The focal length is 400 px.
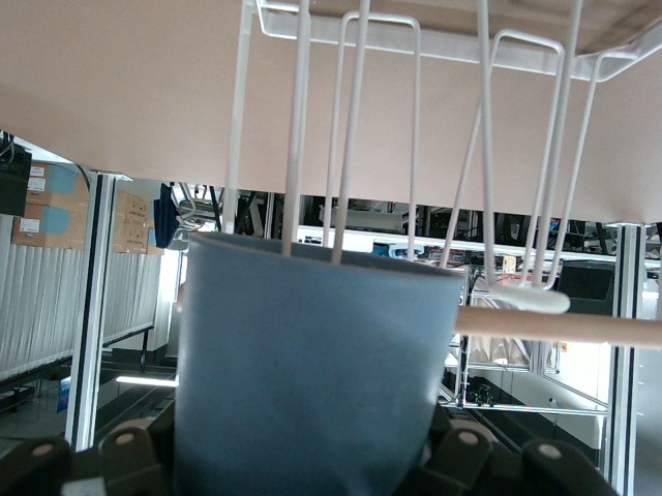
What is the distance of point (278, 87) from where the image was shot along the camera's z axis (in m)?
0.351

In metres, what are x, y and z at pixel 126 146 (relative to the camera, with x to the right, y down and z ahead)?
(-0.308, -0.158, 0.590)

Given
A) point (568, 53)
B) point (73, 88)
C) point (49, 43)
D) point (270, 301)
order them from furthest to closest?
point (73, 88)
point (49, 43)
point (568, 53)
point (270, 301)

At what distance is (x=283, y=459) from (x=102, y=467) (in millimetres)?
46

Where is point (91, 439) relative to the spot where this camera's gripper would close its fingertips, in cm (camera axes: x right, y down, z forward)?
(-48.5, 32.0, 64.6)

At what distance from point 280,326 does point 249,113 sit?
368 mm

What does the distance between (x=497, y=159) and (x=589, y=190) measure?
0.230 meters

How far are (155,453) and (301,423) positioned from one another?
41 mm

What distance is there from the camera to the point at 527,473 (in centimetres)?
10.1

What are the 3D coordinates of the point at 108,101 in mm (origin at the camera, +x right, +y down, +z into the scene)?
(-239, -159, 420)

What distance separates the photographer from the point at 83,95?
0.410 m

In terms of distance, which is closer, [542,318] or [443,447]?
[443,447]

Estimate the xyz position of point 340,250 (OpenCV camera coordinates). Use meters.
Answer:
(0.002, -0.001, 0.128)

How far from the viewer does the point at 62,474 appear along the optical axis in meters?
0.098

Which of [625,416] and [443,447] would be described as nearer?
[443,447]

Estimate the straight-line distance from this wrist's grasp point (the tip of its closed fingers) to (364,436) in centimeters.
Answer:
6.8

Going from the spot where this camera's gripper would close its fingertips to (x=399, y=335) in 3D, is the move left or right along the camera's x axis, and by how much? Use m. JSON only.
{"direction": "right", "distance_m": 0.027}

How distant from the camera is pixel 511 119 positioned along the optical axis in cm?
37.5

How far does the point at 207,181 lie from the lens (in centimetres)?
81.0

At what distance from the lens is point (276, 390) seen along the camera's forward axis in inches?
3.80

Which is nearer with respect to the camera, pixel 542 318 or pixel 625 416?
pixel 542 318

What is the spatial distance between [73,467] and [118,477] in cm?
2.1

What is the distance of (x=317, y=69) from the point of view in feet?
1.025

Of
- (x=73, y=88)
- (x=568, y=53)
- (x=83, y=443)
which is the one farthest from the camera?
(x=83, y=443)

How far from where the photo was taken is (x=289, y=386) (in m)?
0.096

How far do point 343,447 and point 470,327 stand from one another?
0.318 ft

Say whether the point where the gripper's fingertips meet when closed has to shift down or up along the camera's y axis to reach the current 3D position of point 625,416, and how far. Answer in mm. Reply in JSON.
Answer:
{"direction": "down", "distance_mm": 315}
